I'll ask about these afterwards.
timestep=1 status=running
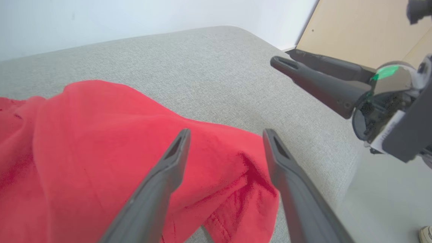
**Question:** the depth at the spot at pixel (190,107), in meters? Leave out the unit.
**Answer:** 0.253

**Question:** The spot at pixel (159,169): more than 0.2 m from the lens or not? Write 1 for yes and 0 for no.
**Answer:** 0

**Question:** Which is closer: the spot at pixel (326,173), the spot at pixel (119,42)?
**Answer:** spot at pixel (326,173)

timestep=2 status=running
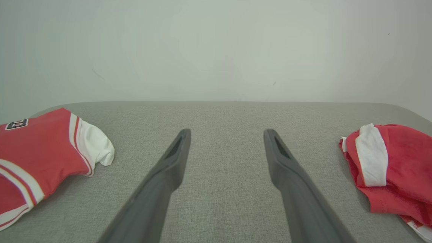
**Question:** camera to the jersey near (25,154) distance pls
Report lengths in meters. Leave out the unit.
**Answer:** 0.216

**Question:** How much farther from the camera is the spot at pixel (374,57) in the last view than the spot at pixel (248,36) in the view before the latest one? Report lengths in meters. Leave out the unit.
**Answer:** 0.089

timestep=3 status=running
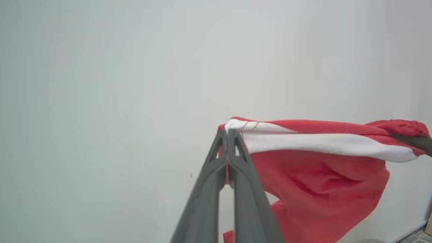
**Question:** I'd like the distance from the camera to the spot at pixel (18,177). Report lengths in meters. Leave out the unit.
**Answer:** 0.310

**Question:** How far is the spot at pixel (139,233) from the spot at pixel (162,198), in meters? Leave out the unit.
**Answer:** 0.088

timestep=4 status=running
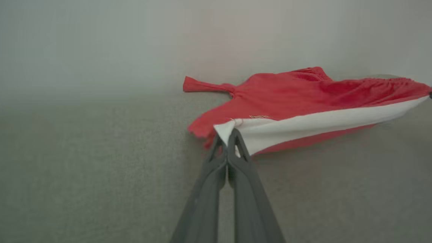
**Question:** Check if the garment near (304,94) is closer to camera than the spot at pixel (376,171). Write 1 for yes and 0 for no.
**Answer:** 0

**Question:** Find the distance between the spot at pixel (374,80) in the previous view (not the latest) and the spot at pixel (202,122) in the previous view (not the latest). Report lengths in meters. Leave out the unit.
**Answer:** 0.537

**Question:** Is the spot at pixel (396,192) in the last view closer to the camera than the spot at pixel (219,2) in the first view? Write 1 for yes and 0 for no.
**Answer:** 1

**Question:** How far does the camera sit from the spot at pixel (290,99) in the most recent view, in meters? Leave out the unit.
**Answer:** 0.262

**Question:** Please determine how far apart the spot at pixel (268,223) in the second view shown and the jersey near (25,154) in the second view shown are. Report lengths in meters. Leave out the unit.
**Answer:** 0.290

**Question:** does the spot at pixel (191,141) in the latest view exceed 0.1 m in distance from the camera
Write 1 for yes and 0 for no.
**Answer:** 1

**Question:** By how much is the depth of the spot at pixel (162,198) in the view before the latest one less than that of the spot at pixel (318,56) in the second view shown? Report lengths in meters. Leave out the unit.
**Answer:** 0.196

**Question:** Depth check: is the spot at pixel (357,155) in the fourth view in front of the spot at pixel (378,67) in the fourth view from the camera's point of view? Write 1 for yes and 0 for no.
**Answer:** 1

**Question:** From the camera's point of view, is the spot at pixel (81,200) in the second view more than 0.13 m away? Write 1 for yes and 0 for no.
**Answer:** 1

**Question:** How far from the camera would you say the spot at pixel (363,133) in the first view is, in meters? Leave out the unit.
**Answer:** 0.122

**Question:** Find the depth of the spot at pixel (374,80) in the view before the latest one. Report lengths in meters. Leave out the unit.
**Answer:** 0.517

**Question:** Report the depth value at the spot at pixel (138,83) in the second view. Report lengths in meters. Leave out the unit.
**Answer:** 0.579

